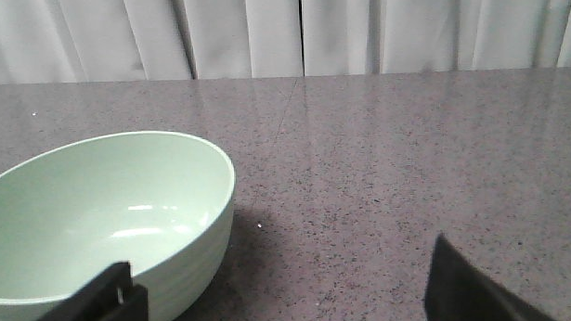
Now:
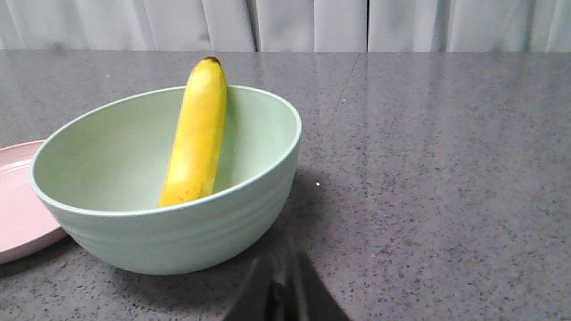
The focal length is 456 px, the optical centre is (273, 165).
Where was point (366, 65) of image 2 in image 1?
[304, 90]
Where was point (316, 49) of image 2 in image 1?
[253, 75]
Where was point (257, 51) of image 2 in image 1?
[194, 79]
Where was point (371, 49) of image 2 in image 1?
[308, 73]
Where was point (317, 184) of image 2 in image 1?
[259, 225]
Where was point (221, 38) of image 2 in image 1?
[155, 66]
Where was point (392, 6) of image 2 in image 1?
[325, 31]
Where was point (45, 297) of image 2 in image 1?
out of view
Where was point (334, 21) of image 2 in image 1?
[270, 47]
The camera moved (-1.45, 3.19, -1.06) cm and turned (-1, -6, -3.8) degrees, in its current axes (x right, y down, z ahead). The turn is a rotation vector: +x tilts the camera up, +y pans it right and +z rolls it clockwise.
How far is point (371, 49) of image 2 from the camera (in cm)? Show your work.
Same point in image 1: (308, 73)
Lens distortion: small
Without the rotation = (308, 73) rotated by (1, 6, 3.8) degrees = (363, 67)
Shift in y = 67 − 49 = 18 px
Pixels from centre = 67 − 165 = -98 px
Depth = (focal length × move down − pixels from centre × move ahead) / shift = (456 × 3.19 − (-98) × (-1.06)) / 18 = (1454.64 − 103.88) / 18 = 1350.76 / 18 = 75.0 cm
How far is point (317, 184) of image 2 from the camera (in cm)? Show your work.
Same point in image 1: (259, 225)
Lens distortion: small
Without the rotation = (259, 225) rotated by (1, 6, 3.8) degrees = (303, 218)
Shift in y = 218 − 184 = 34 px
Pixels from centre = 218 − 165 = 53 px
Depth = (focal length × move down − pixels from centre × move ahead) / shift = (456 × 3.19 − 53 × (-1.06)) / 34 = (1454.64 − (-56.18)) / 34 = 1510.82 / 34 = 44.4 cm
